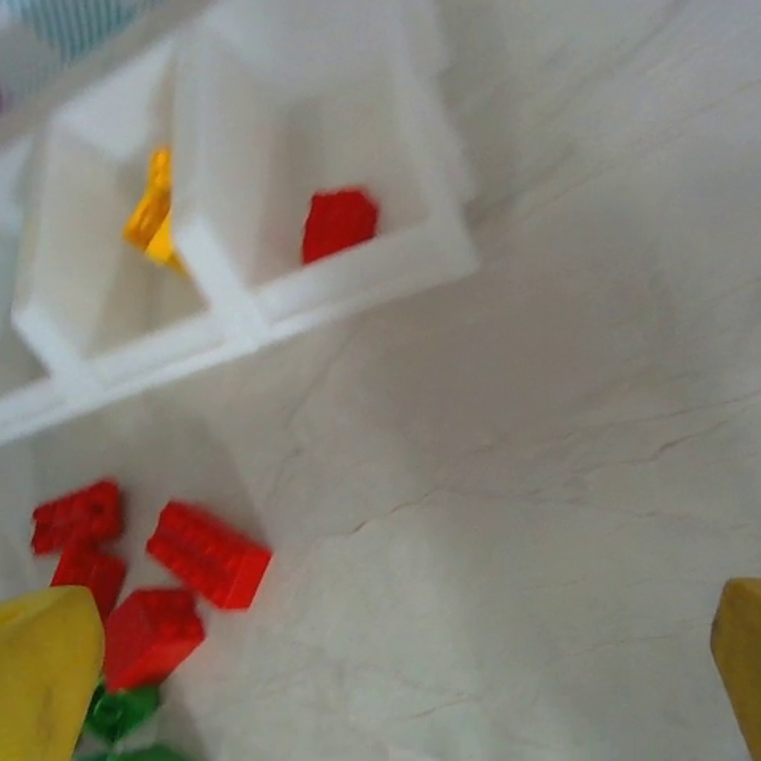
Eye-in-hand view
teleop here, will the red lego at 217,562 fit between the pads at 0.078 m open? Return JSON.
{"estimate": true}
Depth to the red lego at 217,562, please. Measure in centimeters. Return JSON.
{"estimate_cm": 29.4}
